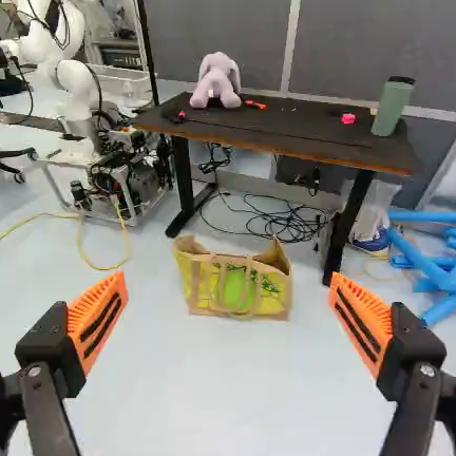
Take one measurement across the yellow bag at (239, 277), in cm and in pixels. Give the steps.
Physical size ≈ 46.1 cm
Edge pixels: (181, 276), (291, 279)
Size in pixels = √((291 - 181)² + (279 - 276)²) = 110 px
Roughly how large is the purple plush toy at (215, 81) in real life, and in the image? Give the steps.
Physical size ≈ 20.2 cm
Edge pixels: (215, 53), (215, 98)
Size in pixels = 98 - 53 = 45 px
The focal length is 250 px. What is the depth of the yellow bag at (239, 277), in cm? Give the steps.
Distance from the camera = focal length × physical size / size in pixels = 250 × 46.1 / 110 = 104.8 cm
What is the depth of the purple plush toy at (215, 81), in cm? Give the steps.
Distance from the camera = focal length × physical size / size in pixels = 250 × 20.2 / 45 = 112.2 cm
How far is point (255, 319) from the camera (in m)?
1.089
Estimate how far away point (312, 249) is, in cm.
140.1
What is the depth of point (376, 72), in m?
1.160
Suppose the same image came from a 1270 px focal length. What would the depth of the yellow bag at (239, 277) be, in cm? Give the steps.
Distance from the camera = focal length × physical size / size in pixels = 1270 × 46.1 / 110 = 532.2 cm
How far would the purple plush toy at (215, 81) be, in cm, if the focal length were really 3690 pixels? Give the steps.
Distance from the camera = focal length × physical size / size in pixels = 3690 × 20.2 / 45 = 1656.4 cm
